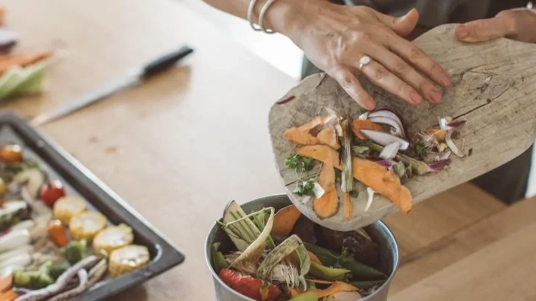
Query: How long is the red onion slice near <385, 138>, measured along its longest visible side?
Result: 0.2 feet
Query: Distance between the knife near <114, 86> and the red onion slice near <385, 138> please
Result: 2.2 feet
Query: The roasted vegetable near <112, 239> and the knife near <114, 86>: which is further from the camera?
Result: the knife
